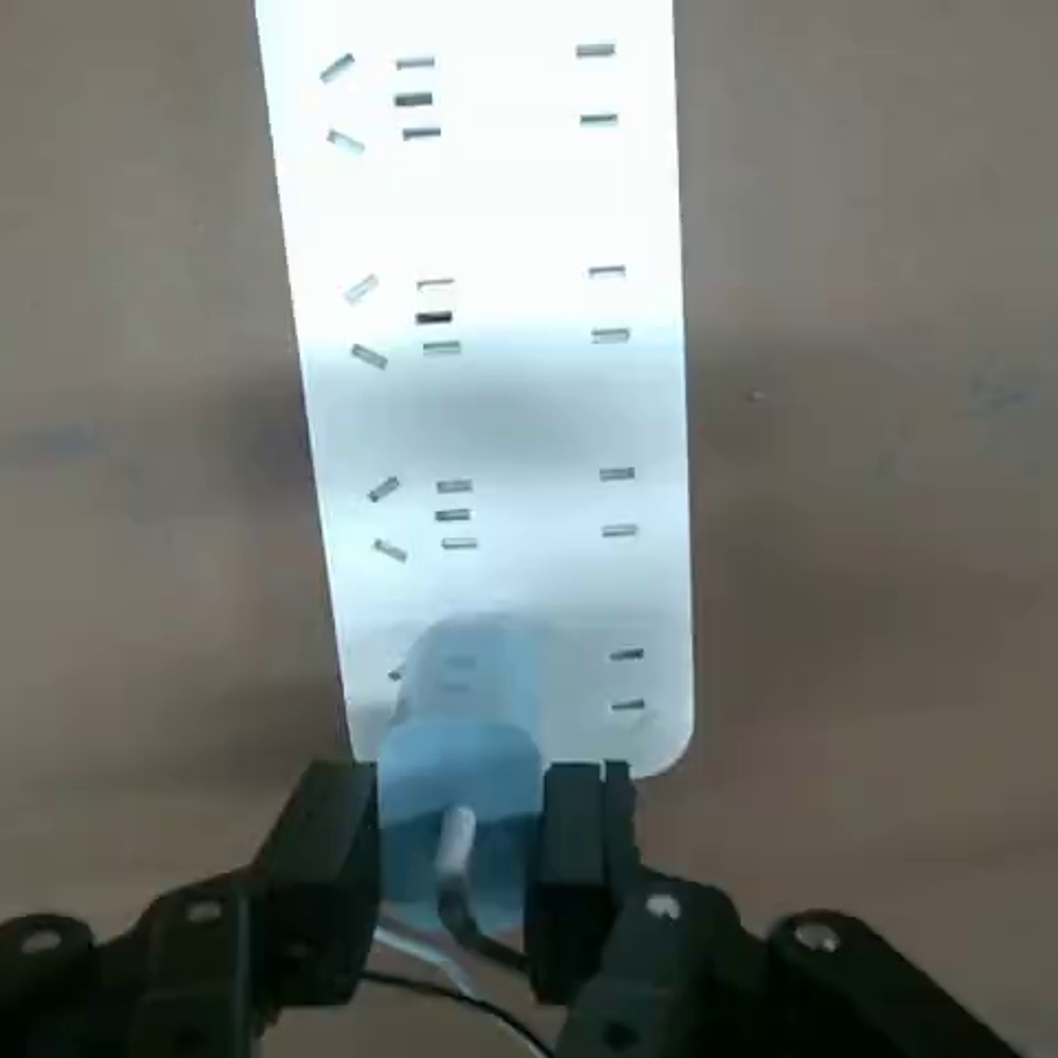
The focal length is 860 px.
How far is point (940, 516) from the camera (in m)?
0.21
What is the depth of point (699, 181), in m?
0.19
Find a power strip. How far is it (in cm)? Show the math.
Location: (479, 153)
Opposite edges: (304, 392), (683, 379)
Span in pixels = √((683 − 304)² + (392 − 379)²) = 379 px
Actual span ≈ 7.9 cm
Depth = focal length × actual span ÷ span in pixels = 860 × 7.9 ÷ 379 = 17.9 cm
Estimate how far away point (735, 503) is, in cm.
20.9
